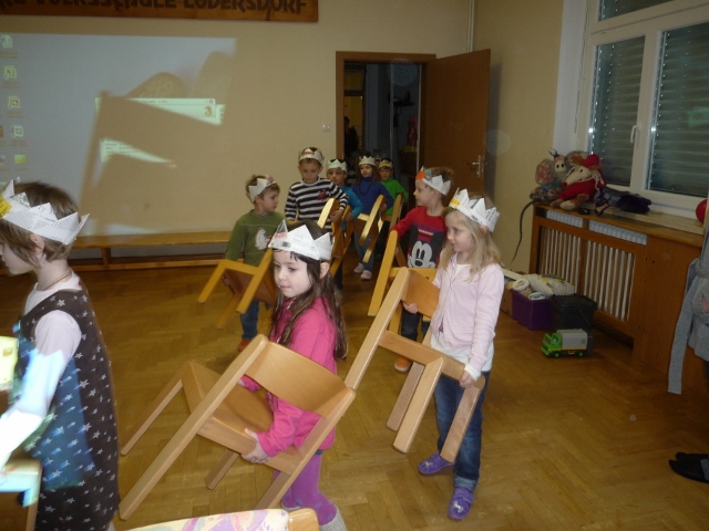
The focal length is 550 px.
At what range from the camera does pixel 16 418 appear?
1.11m

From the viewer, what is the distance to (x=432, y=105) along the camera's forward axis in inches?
246

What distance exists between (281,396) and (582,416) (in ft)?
6.78

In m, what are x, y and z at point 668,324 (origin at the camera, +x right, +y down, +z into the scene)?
(1.80, 0.34, 3.18)

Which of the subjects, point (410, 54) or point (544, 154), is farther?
point (410, 54)

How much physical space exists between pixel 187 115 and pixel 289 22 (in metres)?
1.44

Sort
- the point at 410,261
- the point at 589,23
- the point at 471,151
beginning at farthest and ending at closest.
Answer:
the point at 471,151 → the point at 589,23 → the point at 410,261

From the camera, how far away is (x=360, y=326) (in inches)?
160

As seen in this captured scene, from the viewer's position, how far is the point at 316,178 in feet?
14.2

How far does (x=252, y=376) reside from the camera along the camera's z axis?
119cm

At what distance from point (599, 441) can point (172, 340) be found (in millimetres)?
2696

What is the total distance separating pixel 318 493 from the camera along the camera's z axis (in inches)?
63.2

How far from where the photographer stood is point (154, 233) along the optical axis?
6020 millimetres

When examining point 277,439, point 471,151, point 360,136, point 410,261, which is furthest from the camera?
point 360,136

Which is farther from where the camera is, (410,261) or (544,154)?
(544,154)

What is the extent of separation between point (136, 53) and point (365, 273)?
3.25 metres

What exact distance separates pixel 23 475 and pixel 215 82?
17.2 ft

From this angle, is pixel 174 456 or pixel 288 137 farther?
pixel 288 137

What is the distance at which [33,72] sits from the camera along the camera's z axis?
5.46m

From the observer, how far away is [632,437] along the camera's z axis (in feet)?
8.47

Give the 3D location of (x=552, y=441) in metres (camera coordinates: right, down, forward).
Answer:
(0.91, 0.81, 2.55)

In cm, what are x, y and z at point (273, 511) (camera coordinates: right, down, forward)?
(-13, 40, 91)

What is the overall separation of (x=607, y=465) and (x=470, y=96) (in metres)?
3.92
